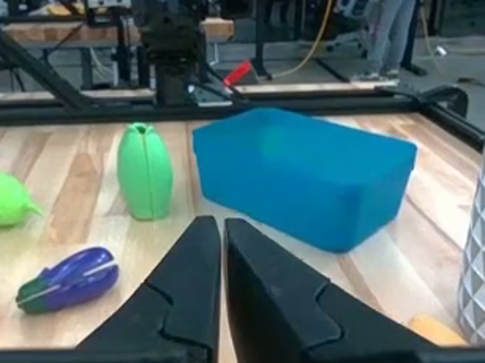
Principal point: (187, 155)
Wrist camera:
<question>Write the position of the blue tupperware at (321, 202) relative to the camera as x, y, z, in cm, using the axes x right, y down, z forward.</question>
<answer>(11.3, 4.0, 42.2)</answer>
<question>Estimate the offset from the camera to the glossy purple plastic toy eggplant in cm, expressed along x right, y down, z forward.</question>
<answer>(-7.9, 9.0, 36.2)</answer>
